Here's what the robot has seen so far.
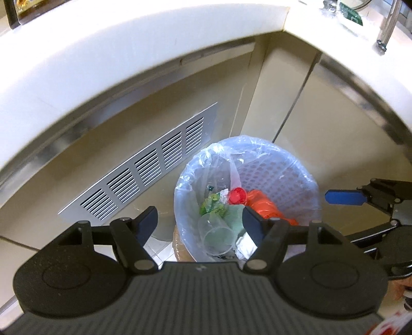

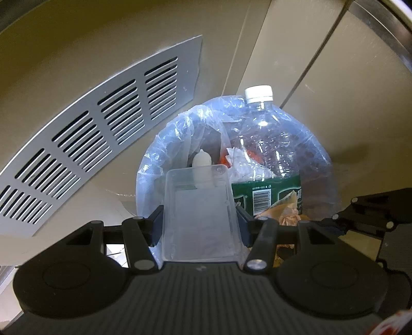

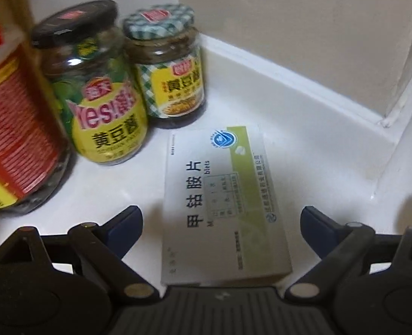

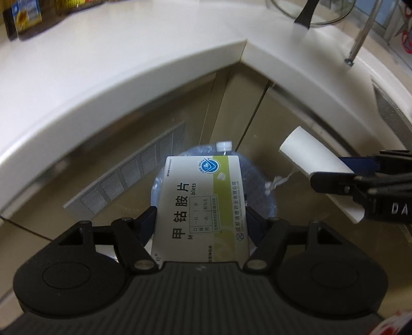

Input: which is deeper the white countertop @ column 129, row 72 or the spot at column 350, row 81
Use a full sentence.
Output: Given the white countertop @ column 129, row 72 and the spot at column 350, row 81, the farther one from the lens is the spot at column 350, row 81.
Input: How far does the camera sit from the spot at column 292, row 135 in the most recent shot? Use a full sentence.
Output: From where the picture was taken, the spot at column 292, row 135 in the most recent shot is about 0.160 m away.
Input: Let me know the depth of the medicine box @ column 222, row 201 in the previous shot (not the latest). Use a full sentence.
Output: The camera is separated from the medicine box @ column 222, row 201 in the previous shot (not the latest) by 0.171 m.
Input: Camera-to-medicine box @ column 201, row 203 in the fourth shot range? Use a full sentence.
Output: Along the camera's viewing axis, the medicine box @ column 201, row 203 in the fourth shot is 0.138 m out.
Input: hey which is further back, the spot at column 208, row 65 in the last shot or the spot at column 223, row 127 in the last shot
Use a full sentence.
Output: As for the spot at column 208, row 65 in the last shot and the spot at column 223, row 127 in the last shot, the farther away is the spot at column 223, row 127 in the last shot.
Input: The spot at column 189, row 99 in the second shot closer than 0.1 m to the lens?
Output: No.
